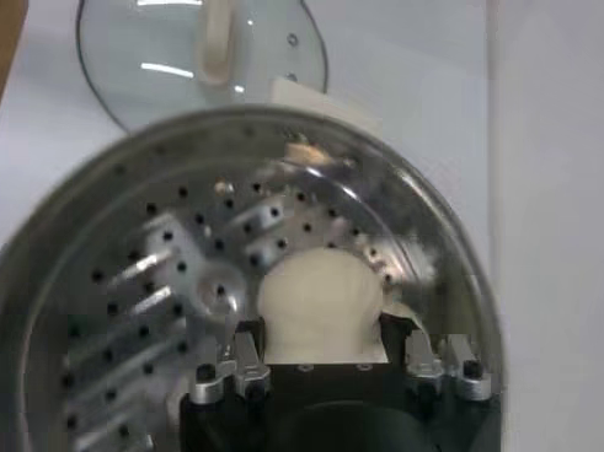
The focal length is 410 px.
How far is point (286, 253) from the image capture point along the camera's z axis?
30.6 cm

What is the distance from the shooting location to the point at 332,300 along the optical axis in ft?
0.746

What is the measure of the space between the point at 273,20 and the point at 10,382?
48.1 cm

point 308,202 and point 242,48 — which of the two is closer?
point 308,202

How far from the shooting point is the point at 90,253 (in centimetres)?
26.4

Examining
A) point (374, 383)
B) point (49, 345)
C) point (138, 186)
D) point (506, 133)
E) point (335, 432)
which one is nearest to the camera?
point (335, 432)

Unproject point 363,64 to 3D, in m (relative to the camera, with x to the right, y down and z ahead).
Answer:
(0.084, -0.219, 0.551)

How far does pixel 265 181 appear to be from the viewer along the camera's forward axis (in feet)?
1.016

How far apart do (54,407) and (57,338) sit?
4.0 centimetres

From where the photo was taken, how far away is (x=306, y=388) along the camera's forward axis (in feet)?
0.497

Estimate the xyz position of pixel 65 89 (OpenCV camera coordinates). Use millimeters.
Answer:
(-251, -145, 432)

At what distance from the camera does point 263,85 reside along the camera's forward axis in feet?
1.635

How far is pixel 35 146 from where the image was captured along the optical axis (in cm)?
41.0

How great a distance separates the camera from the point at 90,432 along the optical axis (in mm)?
243

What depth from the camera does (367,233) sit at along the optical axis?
0.318 meters

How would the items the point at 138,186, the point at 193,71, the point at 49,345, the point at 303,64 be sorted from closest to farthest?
the point at 49,345 → the point at 138,186 → the point at 193,71 → the point at 303,64

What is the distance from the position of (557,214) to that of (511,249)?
0.254ft

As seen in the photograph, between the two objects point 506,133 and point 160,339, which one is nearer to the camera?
point 160,339

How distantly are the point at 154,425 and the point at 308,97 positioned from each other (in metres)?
0.242

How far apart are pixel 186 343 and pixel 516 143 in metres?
0.519

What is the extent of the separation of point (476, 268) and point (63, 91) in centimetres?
43.9

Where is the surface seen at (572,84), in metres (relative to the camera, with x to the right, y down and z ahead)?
(0.338, -0.177, 0.500)

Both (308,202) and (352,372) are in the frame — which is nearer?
(352,372)
